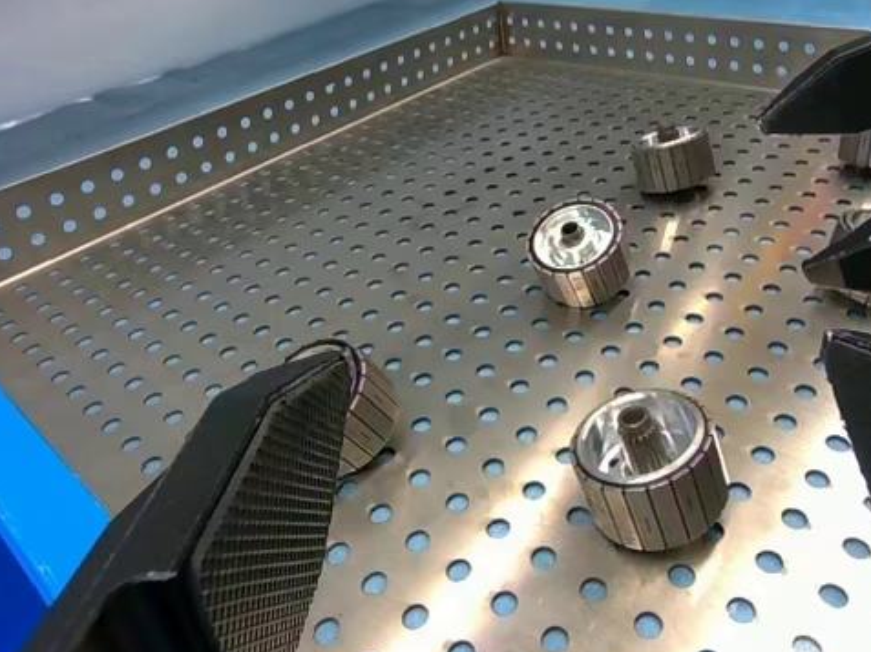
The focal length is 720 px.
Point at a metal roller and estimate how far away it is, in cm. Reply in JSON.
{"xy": [650, 470], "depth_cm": 17.2}
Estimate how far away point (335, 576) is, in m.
0.18
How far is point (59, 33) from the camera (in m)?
0.52
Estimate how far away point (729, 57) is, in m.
0.43
